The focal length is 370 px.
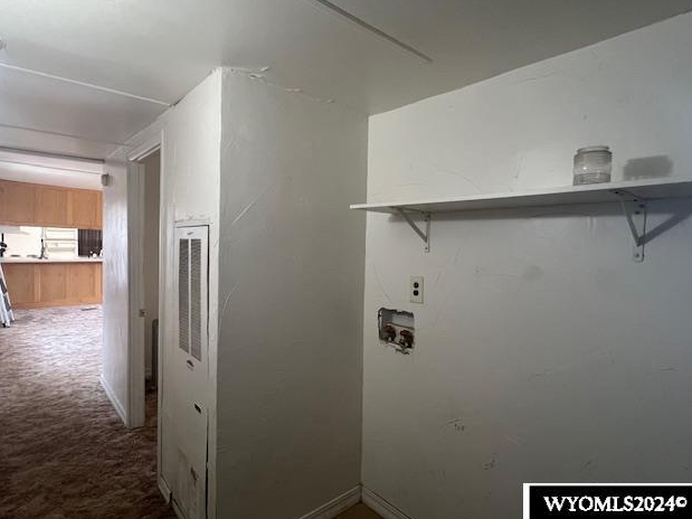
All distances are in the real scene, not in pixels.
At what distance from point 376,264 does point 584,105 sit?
1.22 meters

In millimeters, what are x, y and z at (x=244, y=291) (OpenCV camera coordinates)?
(-464, 145, 1696)

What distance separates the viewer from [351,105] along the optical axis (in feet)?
6.61

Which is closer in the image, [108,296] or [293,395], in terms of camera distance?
[293,395]

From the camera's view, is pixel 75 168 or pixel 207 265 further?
pixel 75 168

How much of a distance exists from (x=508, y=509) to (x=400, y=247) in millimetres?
1279

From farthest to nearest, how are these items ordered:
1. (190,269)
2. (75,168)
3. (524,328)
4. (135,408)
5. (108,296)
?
(75,168) → (108,296) → (135,408) → (190,269) → (524,328)

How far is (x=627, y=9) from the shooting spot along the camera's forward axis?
1150mm

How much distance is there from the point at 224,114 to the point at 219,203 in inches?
15.1

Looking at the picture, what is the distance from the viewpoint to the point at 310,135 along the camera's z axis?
191cm

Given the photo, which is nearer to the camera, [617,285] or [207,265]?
[617,285]

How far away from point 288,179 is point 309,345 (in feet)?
2.81

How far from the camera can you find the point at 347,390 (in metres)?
2.15

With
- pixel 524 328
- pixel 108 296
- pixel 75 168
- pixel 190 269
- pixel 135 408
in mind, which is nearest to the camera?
pixel 524 328

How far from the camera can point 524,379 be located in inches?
61.1

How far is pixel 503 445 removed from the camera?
1618mm

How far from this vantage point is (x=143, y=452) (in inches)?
104

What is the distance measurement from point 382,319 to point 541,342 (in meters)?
0.86

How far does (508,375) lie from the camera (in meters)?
1.60

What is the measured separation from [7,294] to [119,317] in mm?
4555

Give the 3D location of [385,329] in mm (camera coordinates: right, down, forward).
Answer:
(224, 398, 2116)

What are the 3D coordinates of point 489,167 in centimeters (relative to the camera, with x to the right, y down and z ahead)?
(65, -42, 166)

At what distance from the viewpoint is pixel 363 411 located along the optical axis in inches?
88.1
